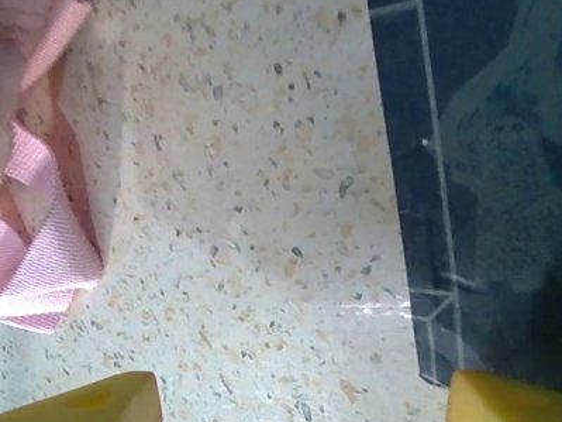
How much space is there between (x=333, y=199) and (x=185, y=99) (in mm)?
44

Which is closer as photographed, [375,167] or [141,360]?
[375,167]

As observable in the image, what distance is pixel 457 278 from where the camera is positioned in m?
0.101

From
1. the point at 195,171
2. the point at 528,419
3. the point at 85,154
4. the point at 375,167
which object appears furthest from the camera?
the point at 85,154

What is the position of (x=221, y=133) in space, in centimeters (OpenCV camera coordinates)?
(-1.4, -1.8, 12.7)

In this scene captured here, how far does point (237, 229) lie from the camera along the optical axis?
13.4 cm

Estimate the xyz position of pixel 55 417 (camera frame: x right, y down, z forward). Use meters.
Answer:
(-0.031, 0.028, 0.076)

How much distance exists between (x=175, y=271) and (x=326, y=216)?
0.179 ft

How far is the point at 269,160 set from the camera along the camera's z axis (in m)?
0.121

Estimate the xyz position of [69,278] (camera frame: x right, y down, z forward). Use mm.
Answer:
(-66, 21, 174)

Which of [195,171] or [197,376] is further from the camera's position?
[197,376]

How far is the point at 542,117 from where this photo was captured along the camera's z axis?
83 millimetres

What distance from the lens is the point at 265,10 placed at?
4.34 inches

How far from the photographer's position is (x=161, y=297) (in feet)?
0.523

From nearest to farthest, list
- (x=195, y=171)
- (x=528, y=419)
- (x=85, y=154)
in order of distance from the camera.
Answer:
(x=528, y=419) < (x=195, y=171) < (x=85, y=154)

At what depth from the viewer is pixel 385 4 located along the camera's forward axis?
3.70 inches

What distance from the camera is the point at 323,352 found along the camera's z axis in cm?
12.9

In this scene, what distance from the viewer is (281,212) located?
12.4 cm

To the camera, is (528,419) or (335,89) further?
(335,89)

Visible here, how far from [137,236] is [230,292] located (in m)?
0.035

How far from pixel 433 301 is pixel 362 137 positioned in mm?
35

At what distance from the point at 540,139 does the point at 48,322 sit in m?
0.174

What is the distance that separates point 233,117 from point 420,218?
0.048m
